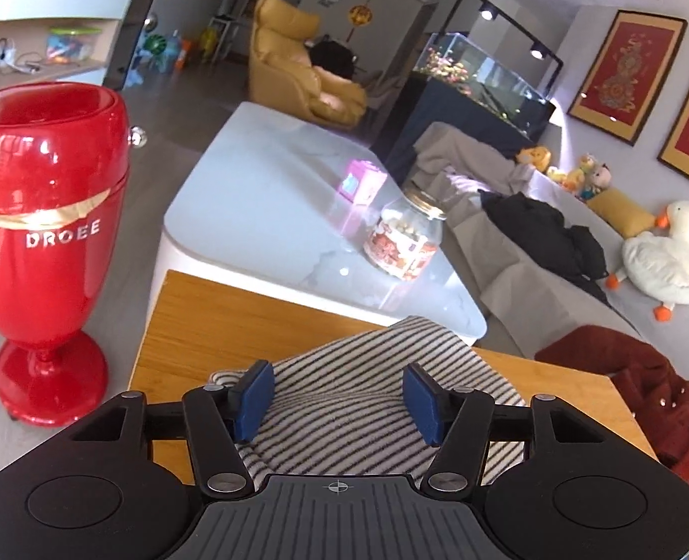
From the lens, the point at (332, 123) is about 2.09 m away.
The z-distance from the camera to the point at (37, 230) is 0.28 m.
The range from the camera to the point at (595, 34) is 1.92 m.
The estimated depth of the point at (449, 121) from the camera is 2.20 m.
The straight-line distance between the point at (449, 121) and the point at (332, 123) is 0.76 m.
